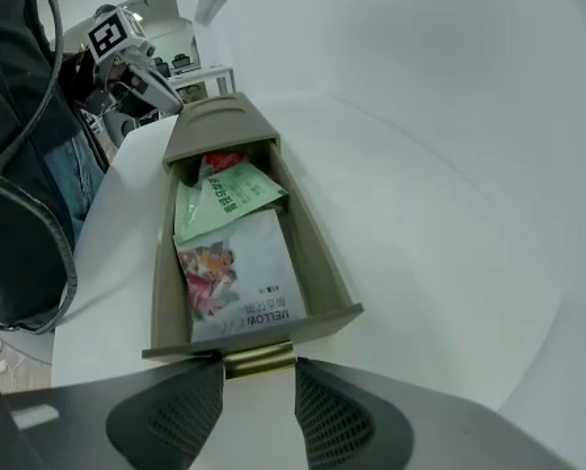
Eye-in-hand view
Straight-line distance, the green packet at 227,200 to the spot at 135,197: 194 mm.
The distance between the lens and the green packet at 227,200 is 153 mm.
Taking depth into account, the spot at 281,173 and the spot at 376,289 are 132 mm apart.
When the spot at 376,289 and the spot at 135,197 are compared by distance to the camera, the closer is the spot at 376,289.
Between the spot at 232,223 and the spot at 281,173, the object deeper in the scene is the spot at 281,173.
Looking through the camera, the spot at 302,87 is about 691 mm away.
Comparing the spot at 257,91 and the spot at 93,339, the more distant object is the spot at 257,91.
